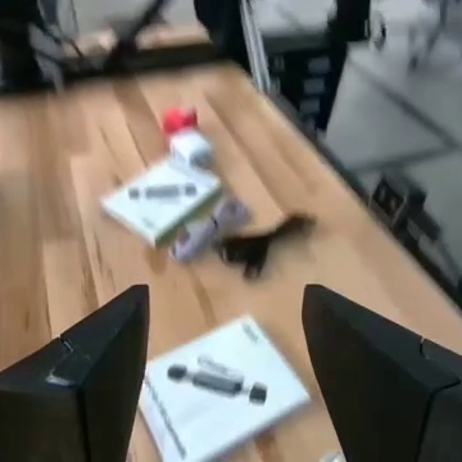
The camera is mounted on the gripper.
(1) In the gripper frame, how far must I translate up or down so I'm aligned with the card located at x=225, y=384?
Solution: Move the gripper 16.0 centimetres down.
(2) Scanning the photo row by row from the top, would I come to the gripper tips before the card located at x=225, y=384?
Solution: Yes.
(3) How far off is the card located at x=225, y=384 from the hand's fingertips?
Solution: Looks like 22.8 centimetres.
